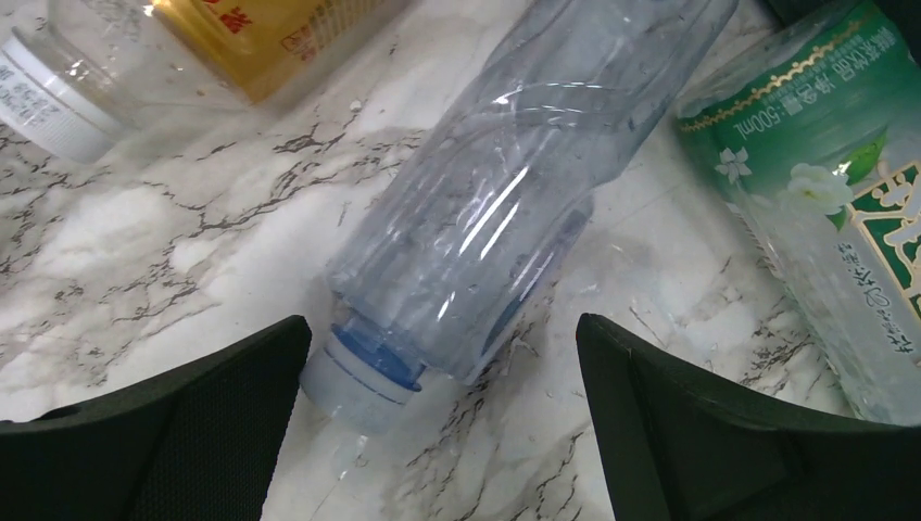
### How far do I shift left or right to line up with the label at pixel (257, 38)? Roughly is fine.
Left: 5 centimetres

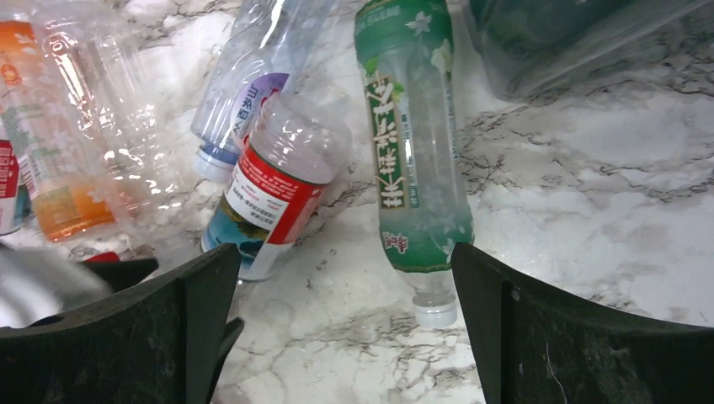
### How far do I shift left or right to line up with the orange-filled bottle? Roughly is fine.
Left: 22 centimetres

